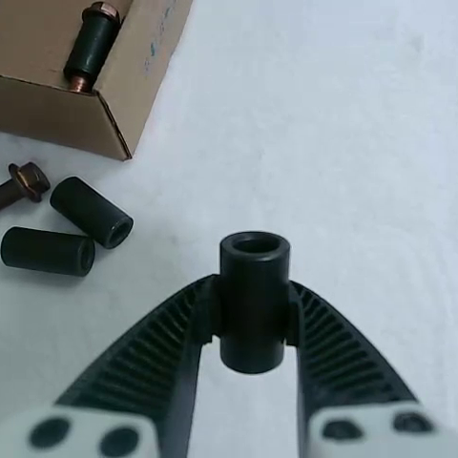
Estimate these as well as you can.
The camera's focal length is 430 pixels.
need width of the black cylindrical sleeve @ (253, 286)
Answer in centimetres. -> It measures about 1.9 cm.
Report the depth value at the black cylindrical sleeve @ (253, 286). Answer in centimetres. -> 11.8 cm from the camera.
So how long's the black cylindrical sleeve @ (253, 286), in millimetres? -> 42 mm or so.
